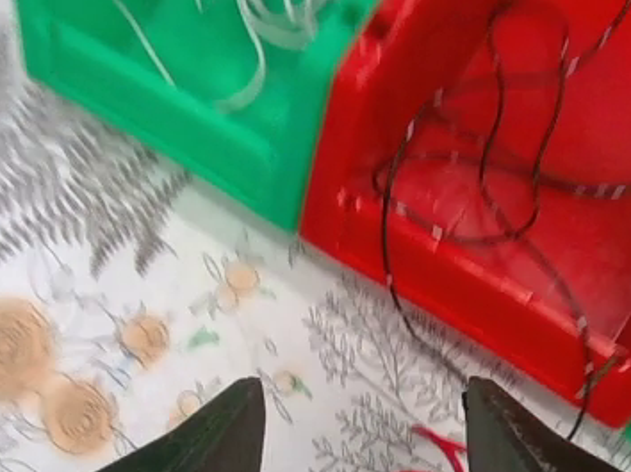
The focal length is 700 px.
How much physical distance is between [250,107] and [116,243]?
0.074 m

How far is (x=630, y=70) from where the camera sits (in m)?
0.251

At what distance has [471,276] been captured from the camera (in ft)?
0.673

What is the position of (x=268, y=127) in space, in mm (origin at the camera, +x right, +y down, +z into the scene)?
(-17, -40, 272)

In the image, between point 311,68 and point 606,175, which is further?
point 606,175

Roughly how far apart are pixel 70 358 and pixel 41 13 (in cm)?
12.4

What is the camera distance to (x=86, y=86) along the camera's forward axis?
256mm

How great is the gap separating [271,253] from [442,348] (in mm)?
73

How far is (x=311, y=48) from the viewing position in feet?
0.642

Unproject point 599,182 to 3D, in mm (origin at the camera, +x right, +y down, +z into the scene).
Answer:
(101, -19, 244)

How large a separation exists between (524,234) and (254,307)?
103 mm

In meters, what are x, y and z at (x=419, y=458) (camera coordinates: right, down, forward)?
(0.037, 0.079, 0.239)

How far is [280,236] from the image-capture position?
0.268 metres

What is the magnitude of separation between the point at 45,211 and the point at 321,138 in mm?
139

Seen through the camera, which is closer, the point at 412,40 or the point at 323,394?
the point at 412,40

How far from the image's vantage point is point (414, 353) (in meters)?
0.248

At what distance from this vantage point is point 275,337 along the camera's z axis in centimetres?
25.9

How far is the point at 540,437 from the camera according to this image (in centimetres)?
10.3

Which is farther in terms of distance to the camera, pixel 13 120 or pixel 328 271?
pixel 13 120

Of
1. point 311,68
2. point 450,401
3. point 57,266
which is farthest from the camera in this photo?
point 57,266

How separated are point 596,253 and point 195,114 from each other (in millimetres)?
144

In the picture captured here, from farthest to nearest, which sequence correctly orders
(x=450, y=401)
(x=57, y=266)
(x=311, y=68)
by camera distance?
(x=57, y=266) → (x=450, y=401) → (x=311, y=68)

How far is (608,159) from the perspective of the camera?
0.805 ft
